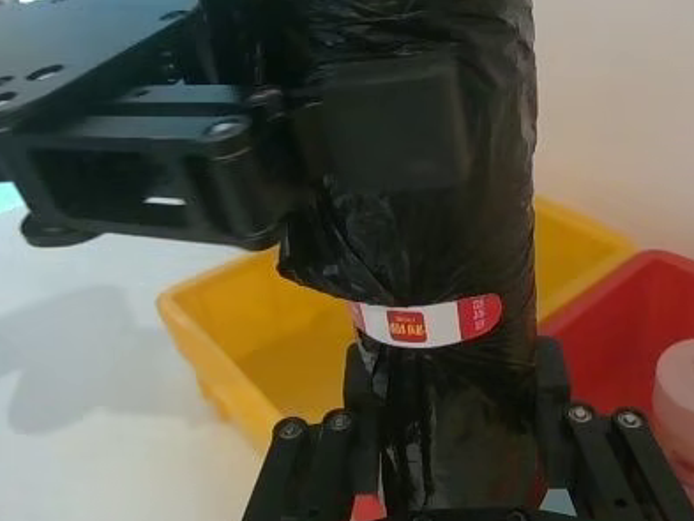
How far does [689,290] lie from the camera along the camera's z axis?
0.39m

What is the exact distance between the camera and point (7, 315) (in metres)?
0.55

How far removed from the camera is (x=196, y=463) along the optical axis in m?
0.41

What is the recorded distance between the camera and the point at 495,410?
0.512 ft

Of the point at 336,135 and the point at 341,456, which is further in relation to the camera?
the point at 341,456

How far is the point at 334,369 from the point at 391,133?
0.37 metres

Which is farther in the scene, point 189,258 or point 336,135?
point 189,258

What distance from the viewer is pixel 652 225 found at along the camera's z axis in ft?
1.55

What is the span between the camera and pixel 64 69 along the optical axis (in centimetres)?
11.6

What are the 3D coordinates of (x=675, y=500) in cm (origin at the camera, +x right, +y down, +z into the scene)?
(6.1, 4.5, 12.7)

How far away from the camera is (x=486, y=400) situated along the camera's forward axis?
152 mm

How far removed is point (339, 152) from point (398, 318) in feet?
0.14

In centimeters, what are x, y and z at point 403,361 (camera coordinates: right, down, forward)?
(1.3, 2.2, 15.3)

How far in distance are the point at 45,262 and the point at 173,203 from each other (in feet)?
1.79

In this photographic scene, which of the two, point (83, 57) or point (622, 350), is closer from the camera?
point (83, 57)

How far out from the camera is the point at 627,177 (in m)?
0.47

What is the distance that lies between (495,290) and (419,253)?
1.9 centimetres

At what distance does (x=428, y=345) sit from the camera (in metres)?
0.14

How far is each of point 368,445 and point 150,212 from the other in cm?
7.3

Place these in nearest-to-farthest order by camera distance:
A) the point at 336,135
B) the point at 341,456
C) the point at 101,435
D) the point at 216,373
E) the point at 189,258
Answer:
the point at 336,135, the point at 341,456, the point at 216,373, the point at 101,435, the point at 189,258

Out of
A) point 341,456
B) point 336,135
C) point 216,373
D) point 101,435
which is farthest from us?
point 101,435

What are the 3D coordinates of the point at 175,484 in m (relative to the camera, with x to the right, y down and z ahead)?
(-0.092, 0.121, 0.399)
